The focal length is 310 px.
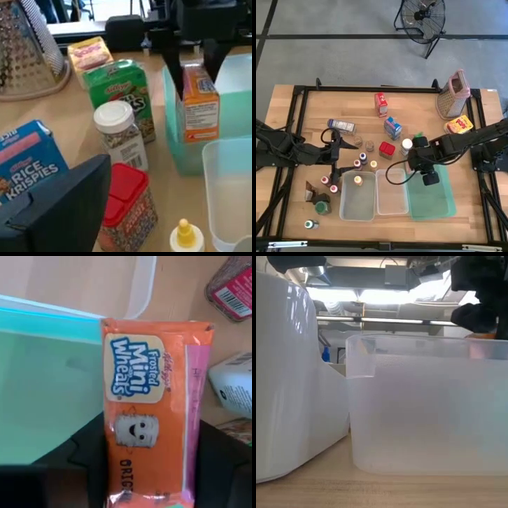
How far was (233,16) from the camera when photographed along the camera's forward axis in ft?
0.841

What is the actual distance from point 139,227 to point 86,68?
0.344 metres

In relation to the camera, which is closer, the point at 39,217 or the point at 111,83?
the point at 39,217

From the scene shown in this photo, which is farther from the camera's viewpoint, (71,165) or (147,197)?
(71,165)

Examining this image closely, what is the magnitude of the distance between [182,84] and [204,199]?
147 millimetres

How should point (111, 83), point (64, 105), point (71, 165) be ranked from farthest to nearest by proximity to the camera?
point (64, 105) > point (71, 165) > point (111, 83)

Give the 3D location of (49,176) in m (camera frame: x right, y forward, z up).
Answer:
(-0.082, 0.358, -0.055)

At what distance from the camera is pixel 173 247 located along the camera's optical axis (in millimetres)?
245

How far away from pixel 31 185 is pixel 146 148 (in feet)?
0.579

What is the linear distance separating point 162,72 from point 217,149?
28.3 centimetres

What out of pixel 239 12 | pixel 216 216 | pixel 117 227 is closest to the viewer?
pixel 239 12

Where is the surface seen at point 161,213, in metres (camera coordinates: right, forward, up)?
(0.044, 0.379, -0.107)

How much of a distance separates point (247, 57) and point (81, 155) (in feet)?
1.016

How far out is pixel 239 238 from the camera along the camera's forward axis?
33.3 cm

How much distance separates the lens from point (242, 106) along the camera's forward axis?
49.0 cm

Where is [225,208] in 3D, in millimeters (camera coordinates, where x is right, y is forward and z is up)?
(120, 364, -99)

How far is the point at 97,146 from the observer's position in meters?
0.489

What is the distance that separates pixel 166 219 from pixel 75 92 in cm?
33.2

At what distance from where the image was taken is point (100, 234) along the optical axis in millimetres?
327

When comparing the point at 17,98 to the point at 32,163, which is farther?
the point at 17,98

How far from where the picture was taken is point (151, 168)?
1.424 ft

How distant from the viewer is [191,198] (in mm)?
386

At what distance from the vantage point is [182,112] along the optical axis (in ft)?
1.142
